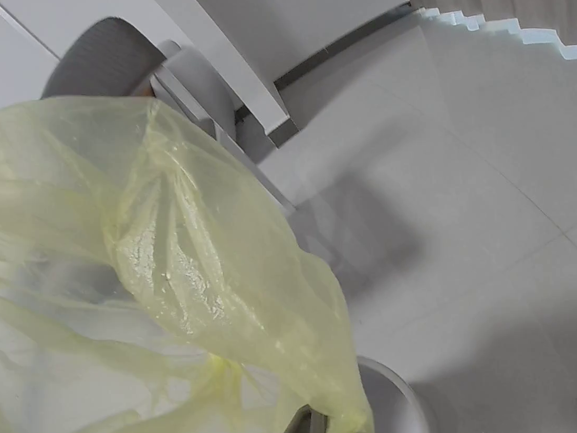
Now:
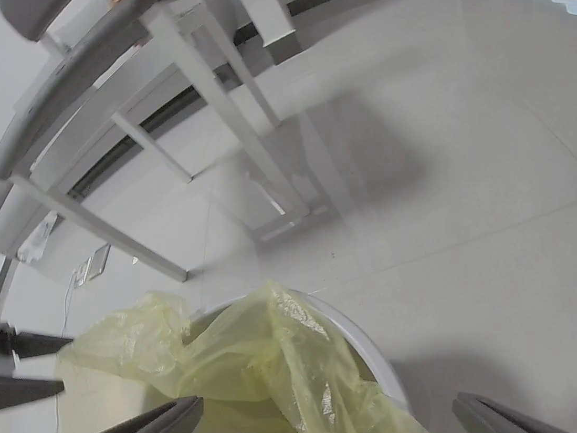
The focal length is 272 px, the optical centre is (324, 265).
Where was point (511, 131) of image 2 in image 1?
[483, 195]
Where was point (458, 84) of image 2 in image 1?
[436, 155]
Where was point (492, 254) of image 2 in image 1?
[478, 304]
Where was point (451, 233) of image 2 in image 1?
[446, 293]
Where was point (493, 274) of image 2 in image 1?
[481, 319]
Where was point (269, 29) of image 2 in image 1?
[264, 115]
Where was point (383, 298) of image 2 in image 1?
[403, 350]
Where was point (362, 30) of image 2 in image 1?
[346, 104]
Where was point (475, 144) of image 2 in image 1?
[456, 213]
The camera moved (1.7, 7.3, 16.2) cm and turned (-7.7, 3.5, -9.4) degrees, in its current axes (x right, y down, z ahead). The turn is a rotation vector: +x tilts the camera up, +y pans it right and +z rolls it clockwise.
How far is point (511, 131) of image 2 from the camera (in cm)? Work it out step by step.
In image 1: (483, 195)
Lens distortion: too large to triangulate
Depth ≈ 44.1 cm
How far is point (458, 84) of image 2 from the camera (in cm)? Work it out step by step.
In image 1: (436, 155)
Lens distortion: too large to triangulate
Depth ≈ 54.6 cm
